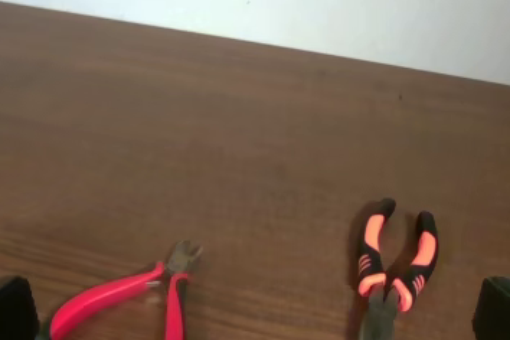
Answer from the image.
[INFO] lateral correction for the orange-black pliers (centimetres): right: 8.2
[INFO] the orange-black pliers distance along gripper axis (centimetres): 18.1
